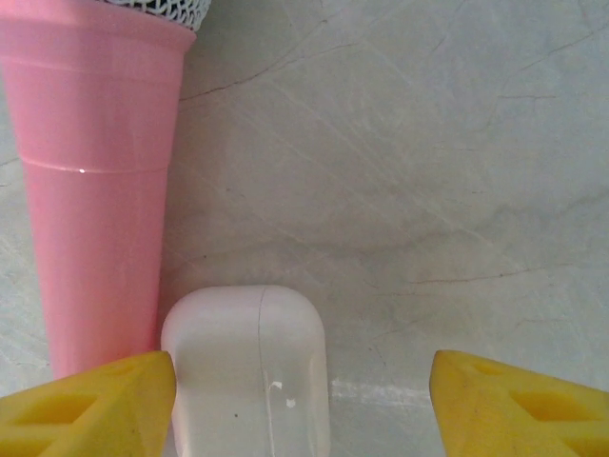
The straight-line distance between point [165, 67] and the pink microphone at [95, 190] is 2.9 centimeters.
From the viewpoint of this photo, the pink microphone at [95, 190] is 7.7 centimeters away.
Looking through the camera, point [81, 187] is about 7.6 centimeters away.
The depth of point [495, 353] is 10.7 centimeters.
The segment joining the white charging case at [245, 371] and point [400, 53] has a length of 9.0 centimeters.
Weighing point [555, 419] against the white charging case at [245, 371] for camera distance, the nearer is point [555, 419].
